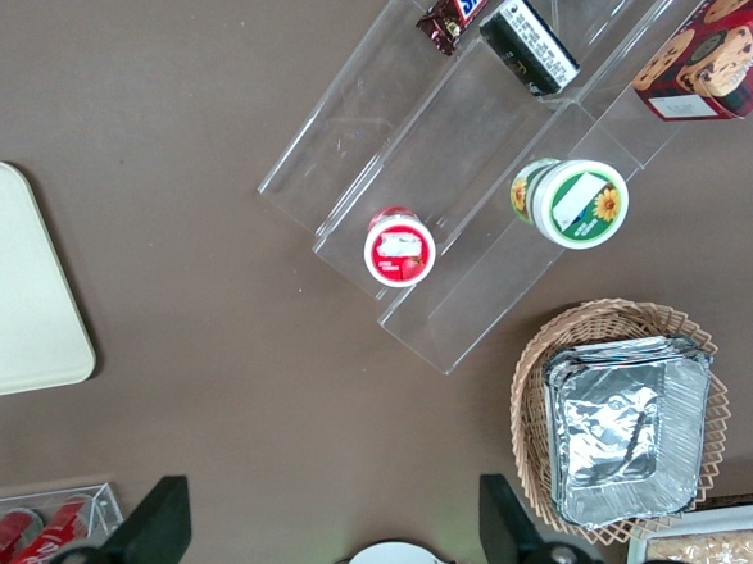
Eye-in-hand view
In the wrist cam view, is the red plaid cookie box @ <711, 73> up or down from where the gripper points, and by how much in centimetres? 17.1 up
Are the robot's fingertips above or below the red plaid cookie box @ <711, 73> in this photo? below
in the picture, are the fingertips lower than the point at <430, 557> no
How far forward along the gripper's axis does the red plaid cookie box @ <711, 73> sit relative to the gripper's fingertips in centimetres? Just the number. 15.2
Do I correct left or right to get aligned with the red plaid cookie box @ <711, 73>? right
